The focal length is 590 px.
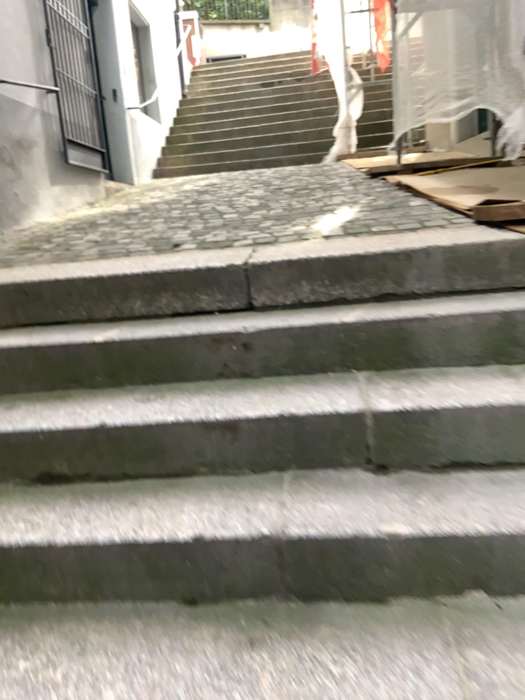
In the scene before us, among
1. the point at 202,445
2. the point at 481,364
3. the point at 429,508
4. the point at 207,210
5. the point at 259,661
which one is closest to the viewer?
the point at 259,661

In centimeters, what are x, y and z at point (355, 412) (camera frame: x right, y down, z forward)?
(24, 18, 151)

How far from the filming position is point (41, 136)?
4.13 meters

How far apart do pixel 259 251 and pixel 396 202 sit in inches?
49.3

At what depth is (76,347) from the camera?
1.85 m

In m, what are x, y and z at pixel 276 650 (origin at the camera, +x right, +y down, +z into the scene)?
(0.03, 0.60, 1.15)

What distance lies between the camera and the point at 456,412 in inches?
58.4

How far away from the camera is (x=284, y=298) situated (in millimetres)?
1972

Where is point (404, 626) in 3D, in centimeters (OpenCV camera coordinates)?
(29, 58, 121)

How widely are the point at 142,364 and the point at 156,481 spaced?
40cm

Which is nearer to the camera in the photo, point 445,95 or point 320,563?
point 320,563

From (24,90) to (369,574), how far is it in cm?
383

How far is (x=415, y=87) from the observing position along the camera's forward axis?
3.73 m

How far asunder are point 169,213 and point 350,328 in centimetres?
209

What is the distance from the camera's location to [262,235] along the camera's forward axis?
264 cm

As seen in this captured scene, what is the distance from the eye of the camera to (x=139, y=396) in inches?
70.4

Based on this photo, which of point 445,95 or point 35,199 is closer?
point 445,95

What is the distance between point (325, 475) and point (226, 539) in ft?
1.17

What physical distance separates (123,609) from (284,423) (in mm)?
575

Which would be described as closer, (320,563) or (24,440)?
(320,563)

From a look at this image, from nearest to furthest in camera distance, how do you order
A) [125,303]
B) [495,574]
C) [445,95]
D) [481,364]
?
[495,574] → [481,364] → [125,303] → [445,95]

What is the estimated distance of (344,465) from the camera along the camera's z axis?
4.94 ft

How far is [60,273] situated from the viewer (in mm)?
2137
